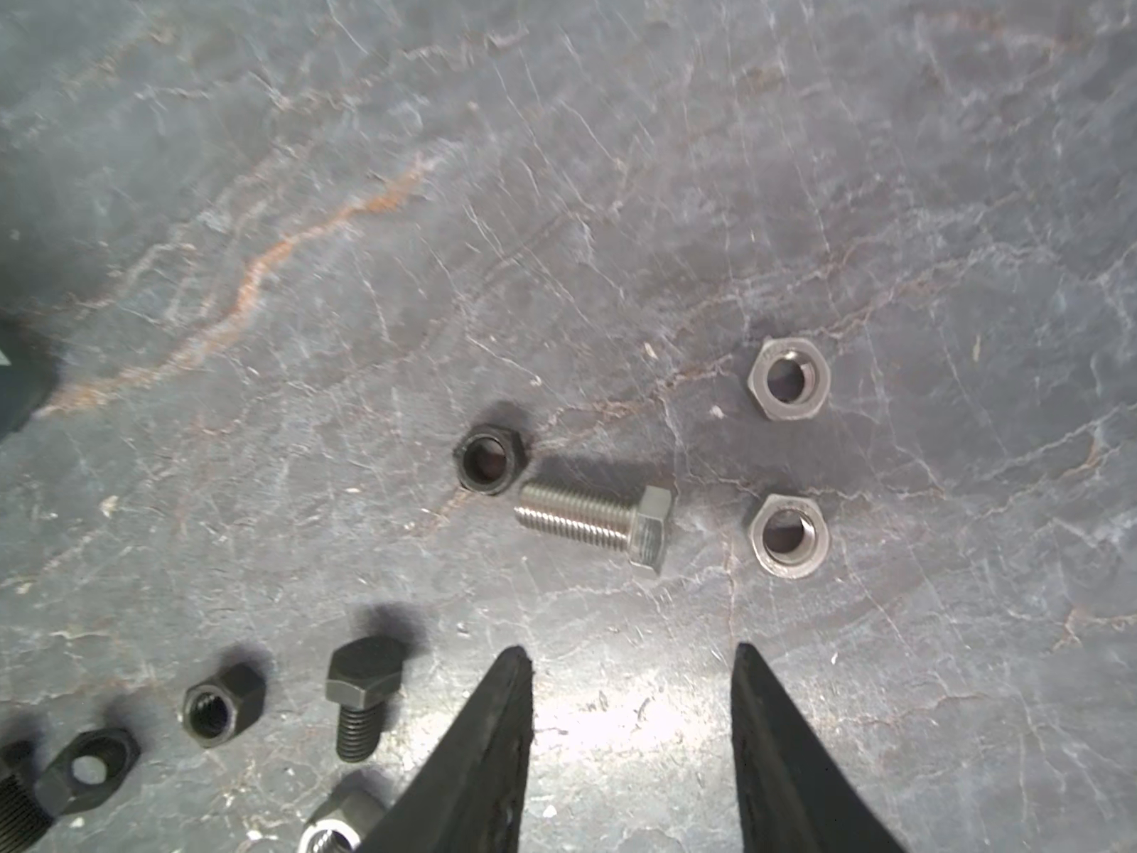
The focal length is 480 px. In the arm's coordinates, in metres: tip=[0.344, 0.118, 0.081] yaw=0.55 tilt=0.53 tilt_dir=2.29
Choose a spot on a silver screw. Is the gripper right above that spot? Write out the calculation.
Silver screw: at (560, 510)
Spot straight below the gripper: (646, 577)
Offset right in the picture ≈ -0.027 m
Offset up in the picture ≈ 0.023 m
Picture right, in the arm's axes = (cos(yaw), sin(yaw)) = (cos(0.55), sin(0.55)) = (0.853, 0.523)
Picture up, in the arm's axes = (-sin(yaw), cos(yaw)) = (-0.523, 0.853)
Move = offset right * picture right + offset up * picture up = -0.027 * (0.853, 0.523) + 0.023 * (-0.523, 0.853) = (-0.035, 0.005) m
New position = tip + move = (0.344, 0.118) + (-0.035, 0.005) = (0.309, 0.123) m
Length of the move = sqrt((-0.035)^2 + 0.005^2) = 0.035 m
Lined up (within 0.02 m)? 0.035 >= 0.02, so no
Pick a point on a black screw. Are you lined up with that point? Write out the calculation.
Black screw: at (366, 662)
Spot straight below the gripper: (646, 577)
Offset right in the picture ≈ -0.092 m
Offset up in the picture ≈ -0.023 m
Picture right, in the arm's axes = (cos(yaw), sin(yaw)) = (cos(0.55), sin(0.55)) = (0.853, 0.523)
Picture up, in the arm's axes = (-sin(yaw), cos(yaw)) = (-0.523, 0.853)
Move = offset right * picture right + offset up * picture up = -0.092 * (0.853, 0.523) + (-0.023) * (-0.523, 0.853) = (-0.066, -0.068) m
New position = tip + move = (0.344, 0.118) + (-0.066, -0.068) = (0.278, 0.050) m
Length of the move = sqrt((-0.066)^2 + (-0.068)^2) = 0.095 m
Lined up (within 0.02 m)? 0.095 >= 0.02, so no
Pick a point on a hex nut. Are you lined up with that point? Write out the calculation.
Hex nut: at (792, 377)
Spot straight below the gripper: (646, 577)
Offset right in the picture ≈ 0.049 m
Offset up in the picture ≈ 0.063 m
Picture right, in the arm's axes = (cos(yaw), sin(yaw)) = (cos(0.55), sin(0.55)) = (0.853, 0.523)
Picture up, in the arm's axes = (-sin(yaw), cos(yaw)) = (-0.523, 0.853)
Move = offset right * picture right + offset up * picture up = 0.049 * (0.853, 0.523) + 0.063 * (-0.523, 0.853) = (0.009, 0.079) m
New position = tip + move = (0.344, 0.118) + (0.009, 0.079) = (0.353, 0.197) m
Length of the move = sqrt(0.009^2 + 0.079^2) = 0.080 m
Lined up (within 0.02 m)? 0.080 >= 0.02, so no
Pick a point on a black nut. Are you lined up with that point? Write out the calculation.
Black nut: at (489, 454)
Spot straight below the gripper: (646, 577)
Offset right in the picture ≈ -0.055 m
Offset up in the picture ≈ 0.039 m
Picture right, in the arm's axes = (cos(yaw), sin(yaw)) = (cos(0.55), sin(0.55)) = (0.853, 0.523)
Picture up, in the arm's axes = (-sin(yaw), cos(yaw)) = (-0.523, 0.853)
Move = offset right * picture right + offset up * picture up = -0.055 * (0.853, 0.523) + 0.039 * (-0.523, 0.853) = (-0.067, 0.005) m
New position = tip + move = (0.344, 0.118) + (-0.067, 0.005) = (0.277, 0.123) m
Length of the move = sqrt((-0.067)^2 + 0.005^2) = 0.067 m
Lined up (within 0.02 m)? 0.067 >= 0.02, so no
